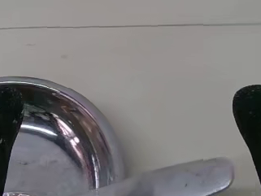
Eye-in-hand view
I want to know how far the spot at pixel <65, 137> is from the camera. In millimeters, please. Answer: 175mm
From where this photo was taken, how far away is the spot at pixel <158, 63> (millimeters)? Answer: 232mm
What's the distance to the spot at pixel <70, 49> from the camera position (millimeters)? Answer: 248mm
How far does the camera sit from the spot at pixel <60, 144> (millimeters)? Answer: 175mm
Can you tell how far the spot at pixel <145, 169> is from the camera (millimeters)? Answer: 172mm
